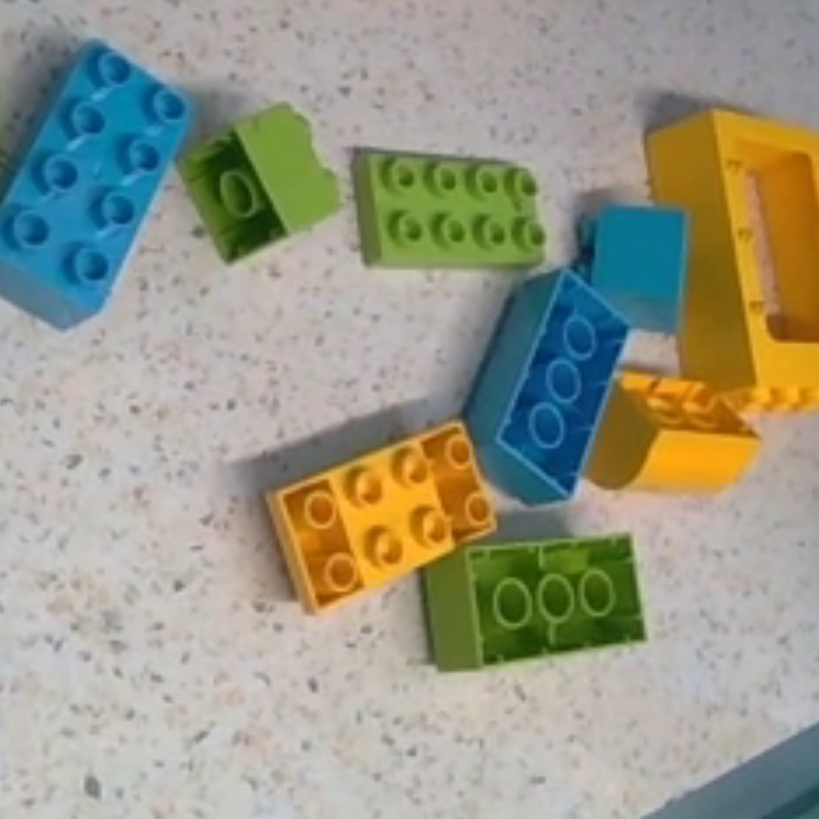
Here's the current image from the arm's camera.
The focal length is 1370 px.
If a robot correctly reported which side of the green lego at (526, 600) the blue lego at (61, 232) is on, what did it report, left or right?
Left.
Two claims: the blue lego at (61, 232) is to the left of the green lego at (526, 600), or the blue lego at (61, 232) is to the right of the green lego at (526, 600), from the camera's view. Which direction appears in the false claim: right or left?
Right.
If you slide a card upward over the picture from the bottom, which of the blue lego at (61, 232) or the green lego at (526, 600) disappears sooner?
The green lego.
